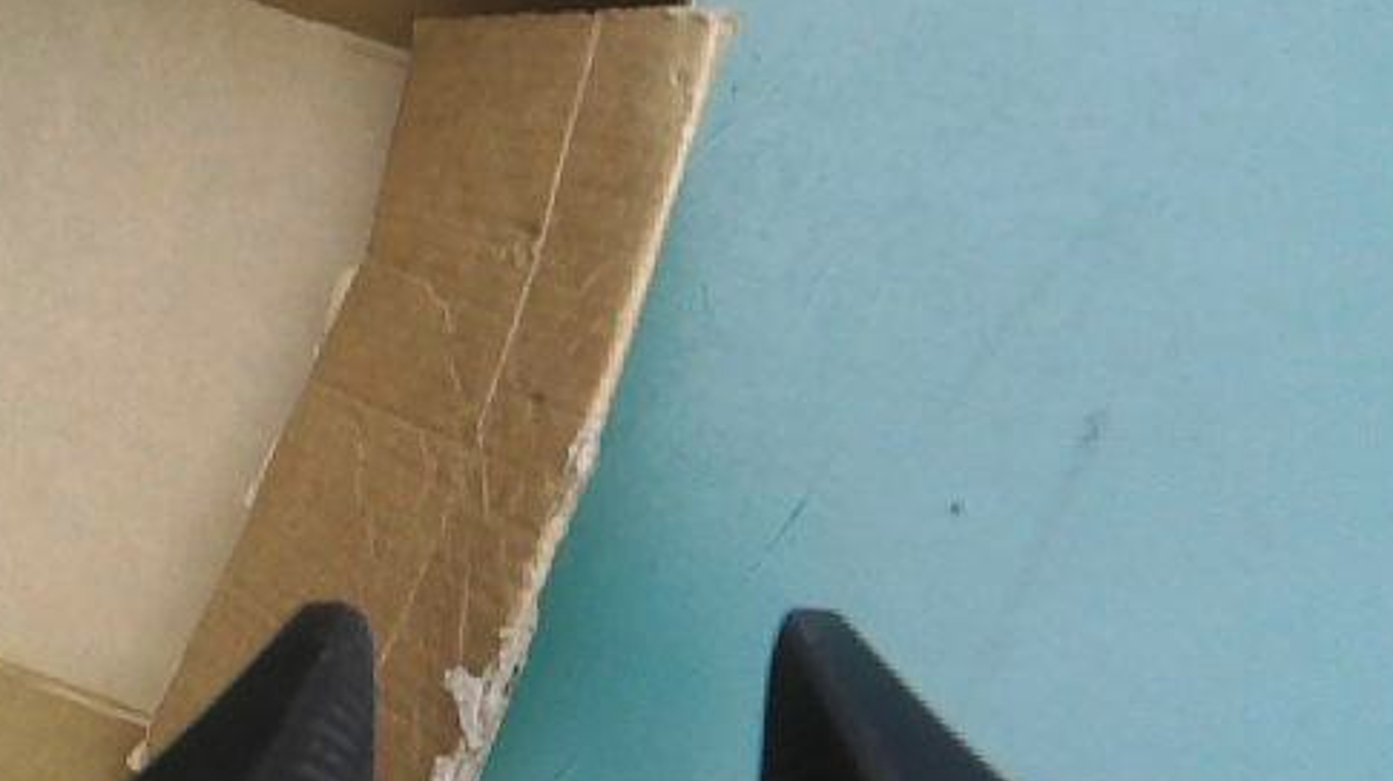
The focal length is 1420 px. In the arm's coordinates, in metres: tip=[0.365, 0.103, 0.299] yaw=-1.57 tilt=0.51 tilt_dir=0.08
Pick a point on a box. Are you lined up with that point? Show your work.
Box: at (162, 165)
Spot straight below the gripper: (592, 605)
Offset right in the image ≈ -0.106 m
Offset up in the image ≈ 0.104 m
Image right, in the arm's axes = (cos(yaw), sin(yaw)) = (cos(-1.57), sin(-1.57)) = (0.001, -1.000)
Image up, in the arm's axes = (-sin(yaw), cos(yaw)) = (1.000, 0.001)
Move = offset right × image right + offset up × image up = -0.106 × (0.001, -1.000) + 0.104 × (1.000, 0.001) = (0.104, 0.106) m
Target = tip + move = (0.365, 0.103) + (0.104, 0.106) = (0.469, 0.209) m
Length of the move = √(0.104² + 0.106²) = 0.148 m
Lined up (within 0.02 m)? 0.148 ≥ 0.02, so no
